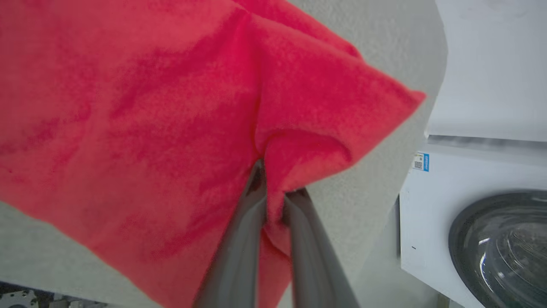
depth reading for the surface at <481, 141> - 71 cm
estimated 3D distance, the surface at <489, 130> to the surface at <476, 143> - 7 cm
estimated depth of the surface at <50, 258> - 12 cm
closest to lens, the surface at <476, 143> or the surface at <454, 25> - The surface at <454, 25>
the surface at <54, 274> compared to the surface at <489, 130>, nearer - The surface at <54, 274>
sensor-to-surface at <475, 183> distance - 63 cm
